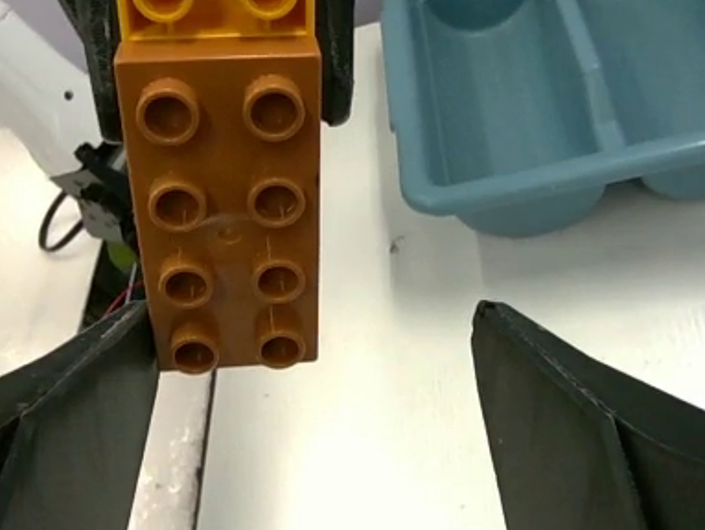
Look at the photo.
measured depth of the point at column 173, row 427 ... 522 mm
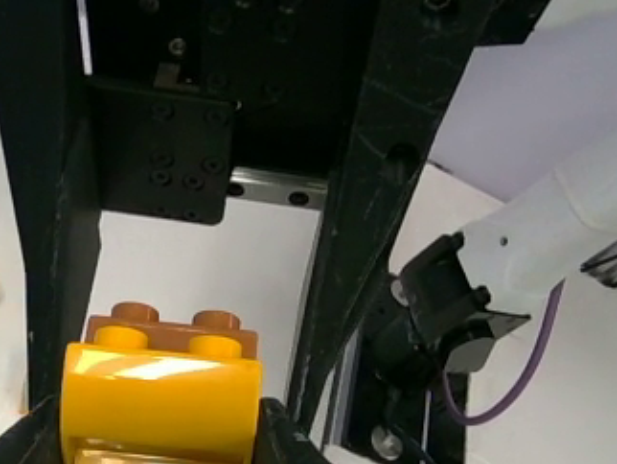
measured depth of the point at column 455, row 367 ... 582 mm
